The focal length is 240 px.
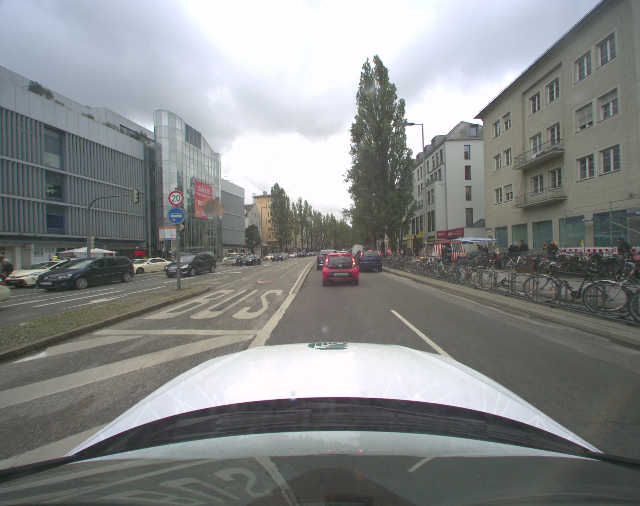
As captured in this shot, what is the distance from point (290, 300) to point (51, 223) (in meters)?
39.4

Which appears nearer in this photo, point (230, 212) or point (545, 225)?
point (545, 225)

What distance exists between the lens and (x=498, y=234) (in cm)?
2851

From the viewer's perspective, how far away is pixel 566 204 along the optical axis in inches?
798

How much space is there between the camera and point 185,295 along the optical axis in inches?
312

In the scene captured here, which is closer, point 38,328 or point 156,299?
point 38,328

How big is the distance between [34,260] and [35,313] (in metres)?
34.1

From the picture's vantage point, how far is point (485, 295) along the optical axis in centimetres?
721

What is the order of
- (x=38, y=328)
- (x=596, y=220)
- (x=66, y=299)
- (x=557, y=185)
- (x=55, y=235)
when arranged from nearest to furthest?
(x=38, y=328), (x=66, y=299), (x=596, y=220), (x=557, y=185), (x=55, y=235)

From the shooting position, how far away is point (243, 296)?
8.29 metres

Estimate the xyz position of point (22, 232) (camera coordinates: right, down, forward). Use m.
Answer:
(-33.49, -2.05, 26.56)

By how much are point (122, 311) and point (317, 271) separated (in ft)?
43.1

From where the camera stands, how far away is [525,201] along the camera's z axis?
80.0 feet

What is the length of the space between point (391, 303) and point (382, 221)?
97.2ft

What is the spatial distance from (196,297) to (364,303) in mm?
5667

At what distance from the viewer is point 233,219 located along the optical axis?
65008mm

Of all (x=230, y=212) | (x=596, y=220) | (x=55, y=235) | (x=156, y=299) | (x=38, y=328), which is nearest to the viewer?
(x=38, y=328)

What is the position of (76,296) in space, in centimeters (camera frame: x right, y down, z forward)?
(-1050, 187, 1012)

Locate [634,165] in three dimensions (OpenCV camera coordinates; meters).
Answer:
(20.34, -5.54, 15.73)

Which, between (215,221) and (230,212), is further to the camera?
(230,212)

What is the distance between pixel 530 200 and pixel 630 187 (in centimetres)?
818

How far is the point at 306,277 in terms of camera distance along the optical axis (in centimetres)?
1398

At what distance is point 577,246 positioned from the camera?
19.1m
